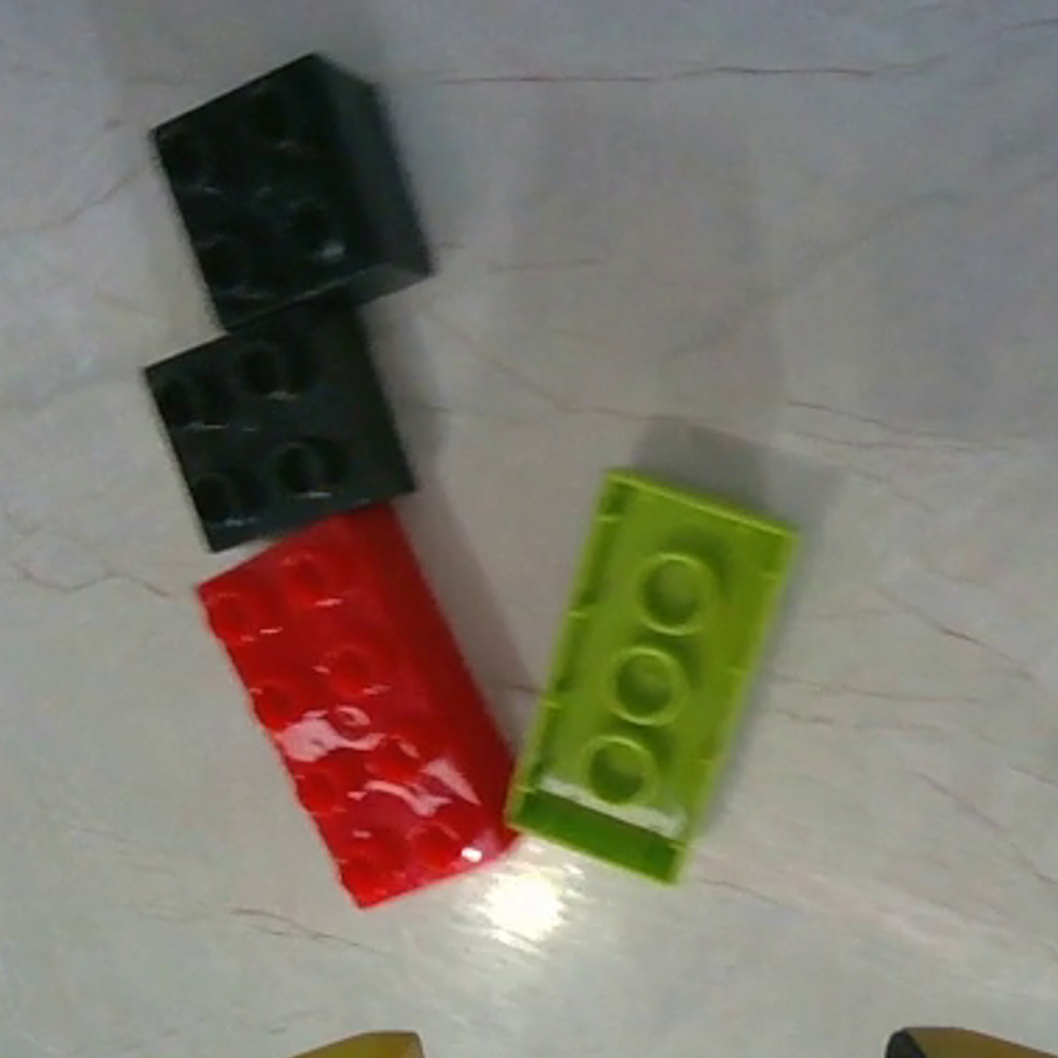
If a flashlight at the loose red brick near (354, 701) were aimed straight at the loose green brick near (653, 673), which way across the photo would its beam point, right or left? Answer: right
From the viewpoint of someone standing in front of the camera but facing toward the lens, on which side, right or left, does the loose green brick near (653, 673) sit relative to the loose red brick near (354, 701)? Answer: left
